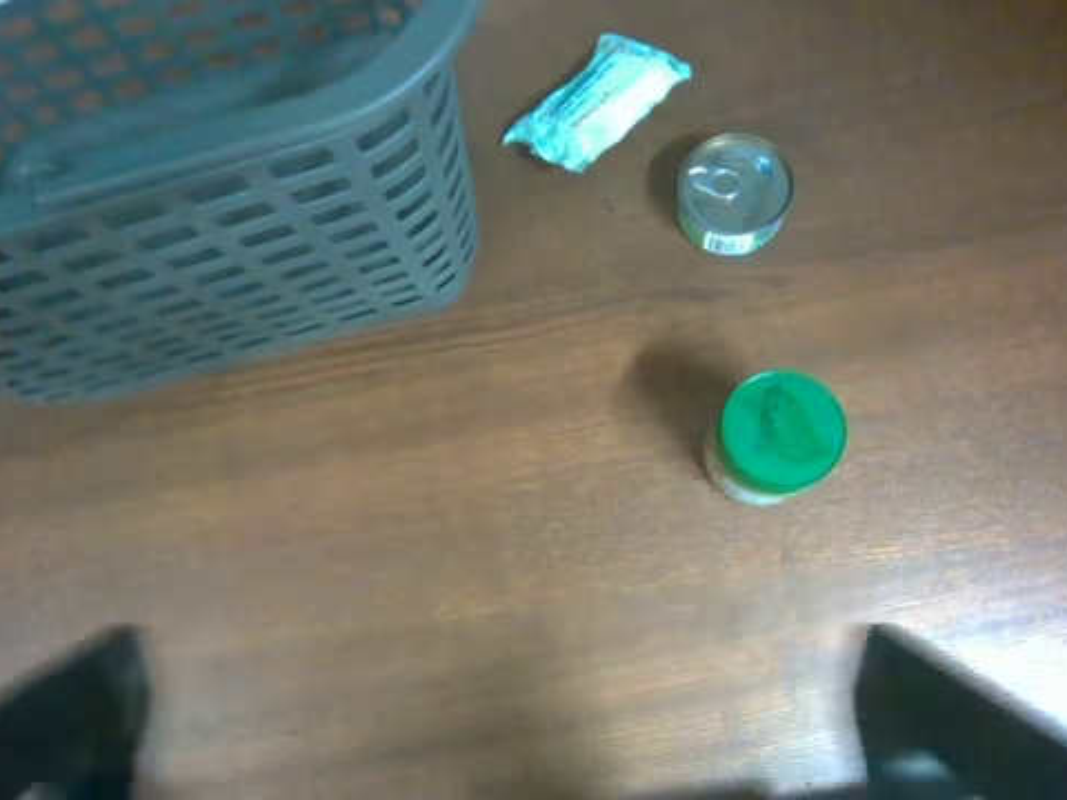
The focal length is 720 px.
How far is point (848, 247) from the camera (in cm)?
49.4
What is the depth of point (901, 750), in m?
0.084
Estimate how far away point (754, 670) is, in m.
0.437
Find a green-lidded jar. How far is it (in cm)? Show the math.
Pixel: (779, 434)
Endpoints: (716, 435), (848, 435)
Size in the image = 848 - 716 = 132 px
Physical size ~ 6.8 cm
Depth = focal length * physical size / size in the image = 720 * 6.8 / 132 = 37.1 cm
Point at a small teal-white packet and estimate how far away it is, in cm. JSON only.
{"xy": [599, 101], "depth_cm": 50.6}
